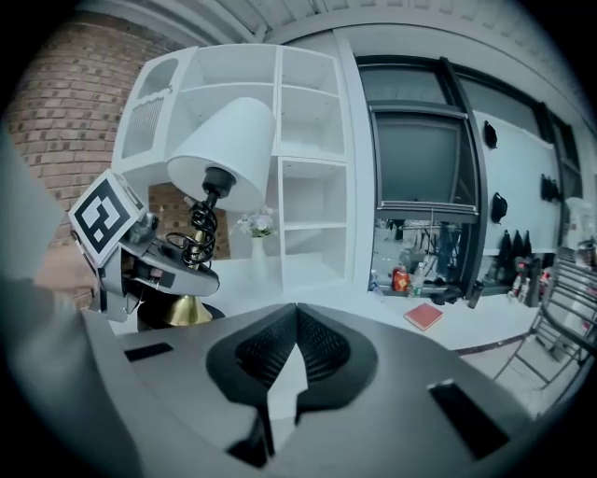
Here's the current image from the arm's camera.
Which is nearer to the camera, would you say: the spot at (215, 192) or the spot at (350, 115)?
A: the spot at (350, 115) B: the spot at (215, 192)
B
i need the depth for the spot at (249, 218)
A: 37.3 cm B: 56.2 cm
B
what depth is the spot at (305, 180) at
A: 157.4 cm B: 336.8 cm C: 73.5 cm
C
